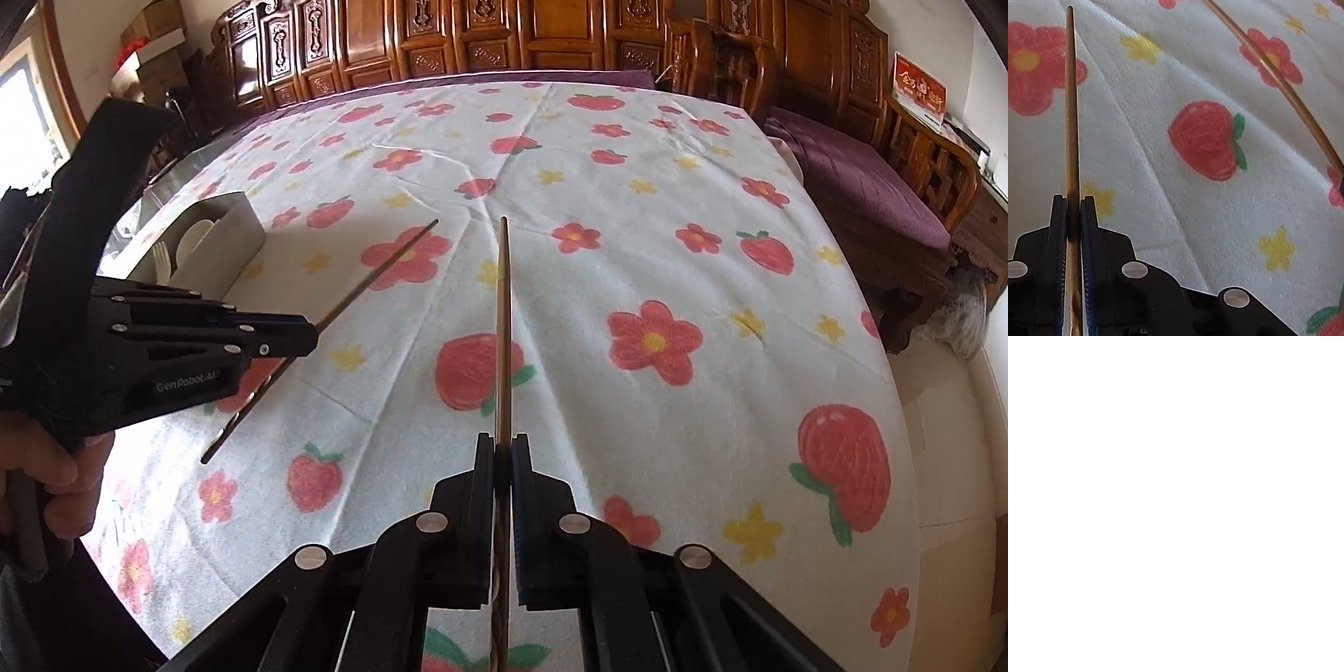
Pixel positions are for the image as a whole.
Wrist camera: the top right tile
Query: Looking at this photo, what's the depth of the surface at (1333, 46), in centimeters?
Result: 28.4 centimeters
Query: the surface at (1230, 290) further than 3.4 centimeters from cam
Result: Yes
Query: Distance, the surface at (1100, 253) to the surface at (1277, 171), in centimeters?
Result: 14.2 centimeters
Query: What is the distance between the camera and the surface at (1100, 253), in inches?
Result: 3.5 inches
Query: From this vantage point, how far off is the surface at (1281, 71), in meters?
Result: 0.237 meters
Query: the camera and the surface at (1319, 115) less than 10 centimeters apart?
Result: No
